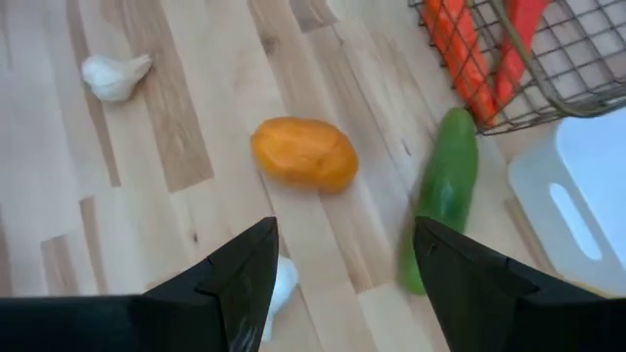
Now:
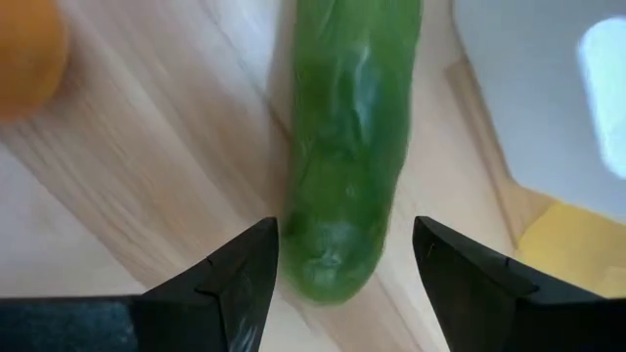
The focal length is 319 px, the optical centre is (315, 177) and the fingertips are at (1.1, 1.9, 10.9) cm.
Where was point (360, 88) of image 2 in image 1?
[443, 194]
